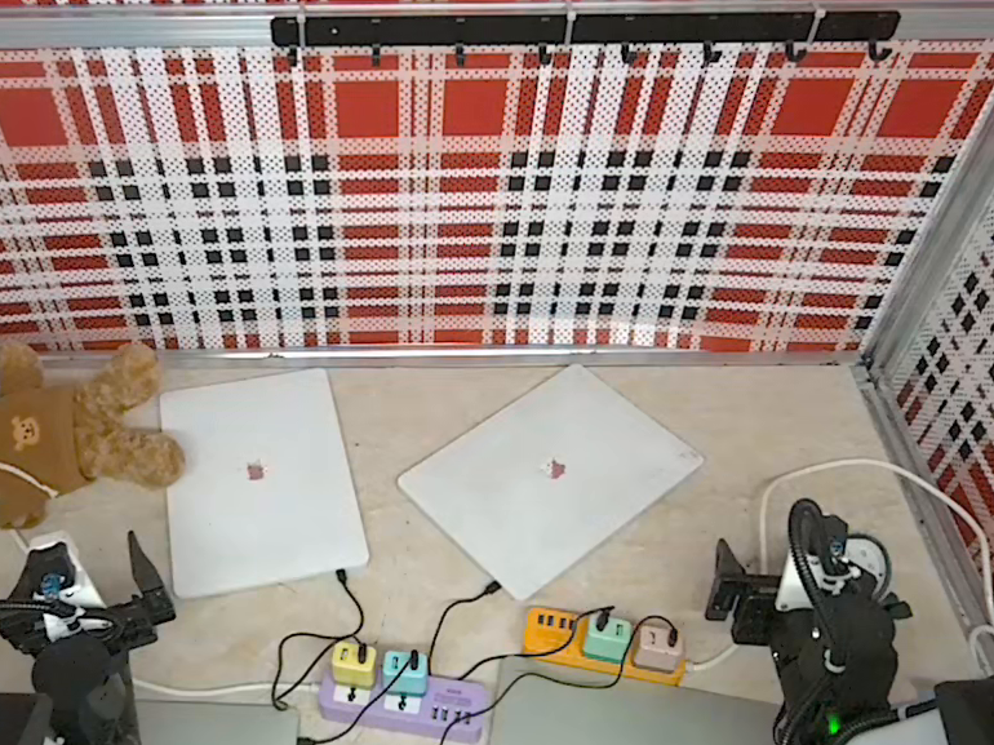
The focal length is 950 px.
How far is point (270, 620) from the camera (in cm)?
99.8
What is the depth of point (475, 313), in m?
1.266
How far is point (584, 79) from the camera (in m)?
0.990
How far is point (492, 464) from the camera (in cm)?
112.7
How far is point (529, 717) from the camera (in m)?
0.919
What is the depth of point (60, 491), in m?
1.070
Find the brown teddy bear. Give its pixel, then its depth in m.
(23, 439), 1.047 m
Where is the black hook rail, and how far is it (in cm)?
(461, 32), 89.7 cm
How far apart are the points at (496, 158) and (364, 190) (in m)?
0.154
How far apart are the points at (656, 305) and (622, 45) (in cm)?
41.0
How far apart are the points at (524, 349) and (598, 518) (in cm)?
30.7
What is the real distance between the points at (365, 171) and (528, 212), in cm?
20.1
